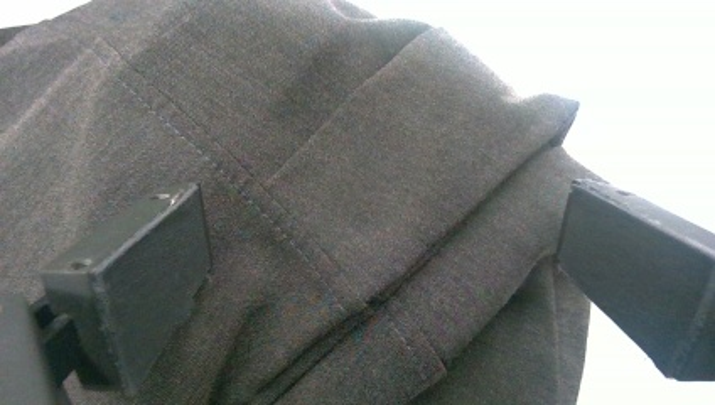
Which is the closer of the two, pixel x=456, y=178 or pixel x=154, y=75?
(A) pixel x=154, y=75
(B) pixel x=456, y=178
B
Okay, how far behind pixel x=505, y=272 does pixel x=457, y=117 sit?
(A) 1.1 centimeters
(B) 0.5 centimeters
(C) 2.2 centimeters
C
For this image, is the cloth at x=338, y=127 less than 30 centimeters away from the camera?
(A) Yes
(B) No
A
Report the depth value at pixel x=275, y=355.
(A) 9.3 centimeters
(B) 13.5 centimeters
A
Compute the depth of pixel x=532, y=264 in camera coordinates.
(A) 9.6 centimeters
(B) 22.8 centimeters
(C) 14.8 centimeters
A
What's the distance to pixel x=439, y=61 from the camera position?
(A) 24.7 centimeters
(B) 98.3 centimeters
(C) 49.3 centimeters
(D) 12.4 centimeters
D
